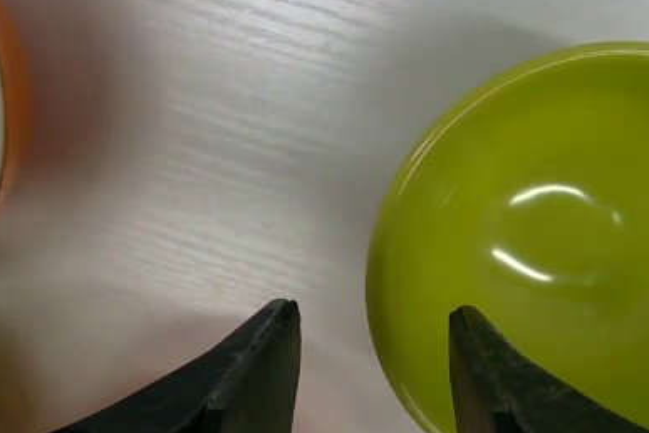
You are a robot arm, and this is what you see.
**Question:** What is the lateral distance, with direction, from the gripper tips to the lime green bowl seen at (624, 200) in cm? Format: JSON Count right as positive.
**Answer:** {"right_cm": 6.8}

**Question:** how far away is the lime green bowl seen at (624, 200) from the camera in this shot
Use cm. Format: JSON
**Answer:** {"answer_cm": 18.2}

